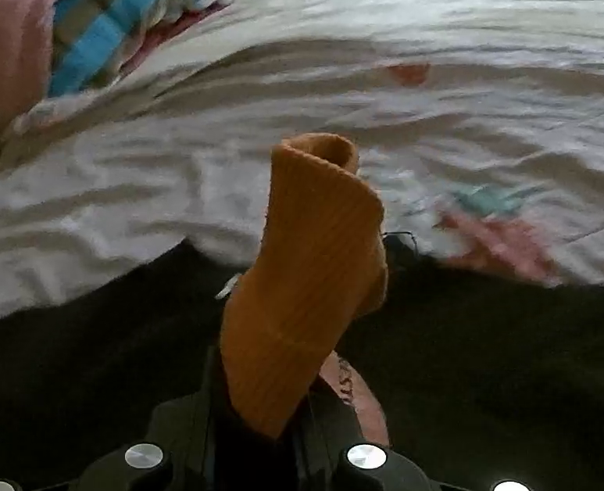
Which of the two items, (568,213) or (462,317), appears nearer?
(462,317)

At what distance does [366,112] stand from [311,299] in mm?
376

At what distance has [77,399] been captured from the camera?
0.235 metres

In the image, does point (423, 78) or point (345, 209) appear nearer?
point (345, 209)

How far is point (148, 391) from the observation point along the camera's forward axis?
0.234 m

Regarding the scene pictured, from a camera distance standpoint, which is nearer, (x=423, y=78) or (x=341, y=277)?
(x=341, y=277)

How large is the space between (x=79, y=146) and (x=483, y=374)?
48.5 cm

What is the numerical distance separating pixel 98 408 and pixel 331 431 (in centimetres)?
19.1

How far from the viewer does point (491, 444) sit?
0.582ft

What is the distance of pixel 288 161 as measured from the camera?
0.268 feet

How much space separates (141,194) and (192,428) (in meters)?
0.346

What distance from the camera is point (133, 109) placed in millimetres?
535

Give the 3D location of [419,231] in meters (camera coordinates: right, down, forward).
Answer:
(0.076, -0.009, 0.305)

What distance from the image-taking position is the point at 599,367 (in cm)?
18.2

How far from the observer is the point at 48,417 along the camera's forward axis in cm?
22.7

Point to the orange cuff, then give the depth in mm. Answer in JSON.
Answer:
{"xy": [302, 279], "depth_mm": 83}

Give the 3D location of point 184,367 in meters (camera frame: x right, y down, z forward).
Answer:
(-0.061, 0.065, 0.241)

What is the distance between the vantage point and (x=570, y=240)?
0.267 m
